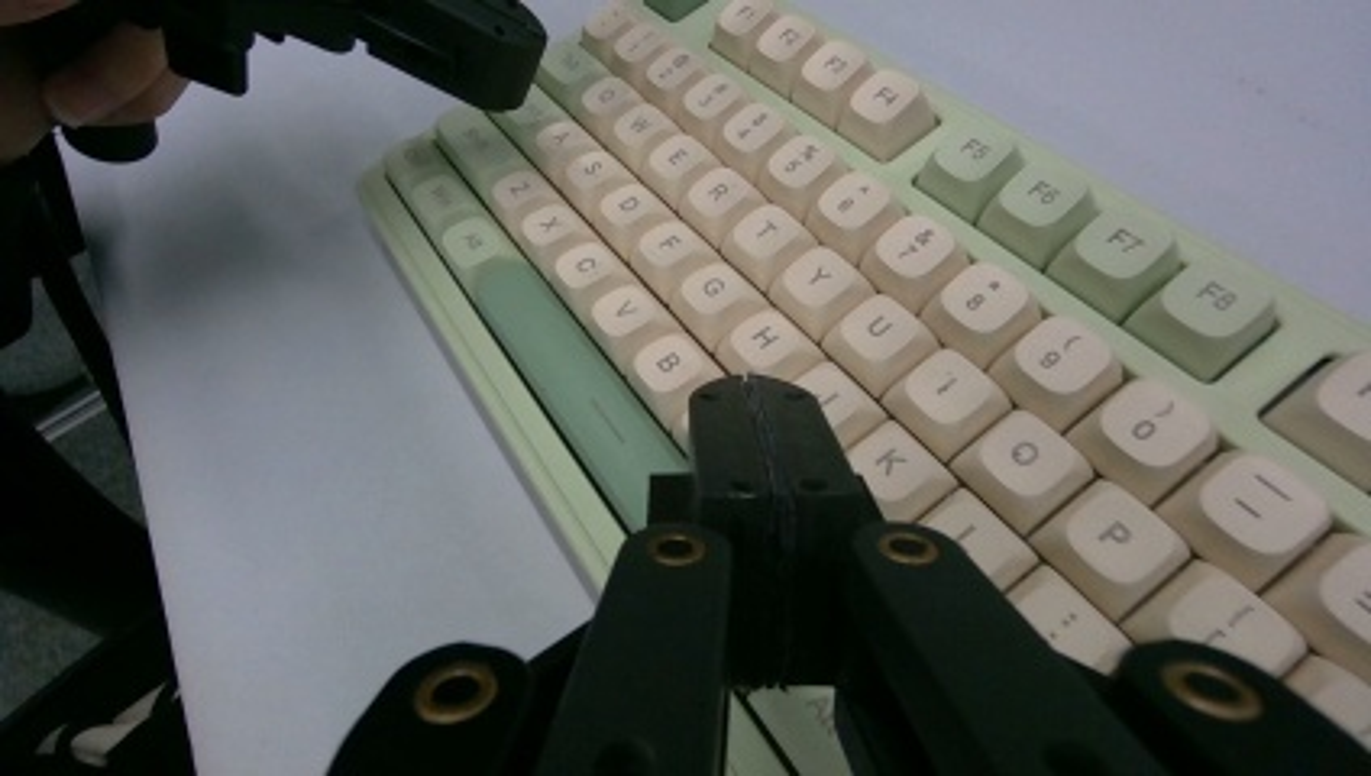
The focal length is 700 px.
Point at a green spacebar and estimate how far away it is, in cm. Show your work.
Location: (625, 451)
Edge pixels: (544, 409), (610, 363)
Size in pixels = √((610 - 544)² + (409 - 363)²) = 80 px
Actual size ≈ 1.8 cm
Distance from the camera = focal length × actual size / size in pixels = 700 × 1.8 / 80 = 15.8 cm
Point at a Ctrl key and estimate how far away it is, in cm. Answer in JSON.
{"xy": [1320, 415], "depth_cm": 11.7}
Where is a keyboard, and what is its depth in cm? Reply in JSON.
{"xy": [738, 208], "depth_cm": 17.5}
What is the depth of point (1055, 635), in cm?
11.2
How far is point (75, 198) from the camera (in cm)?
28.2
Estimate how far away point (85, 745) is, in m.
0.266
